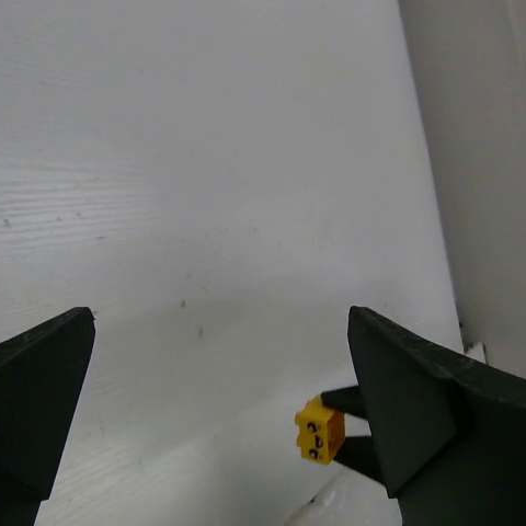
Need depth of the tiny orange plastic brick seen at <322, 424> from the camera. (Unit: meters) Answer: 0.283 meters
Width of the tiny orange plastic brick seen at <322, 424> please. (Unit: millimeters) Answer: 35 millimeters
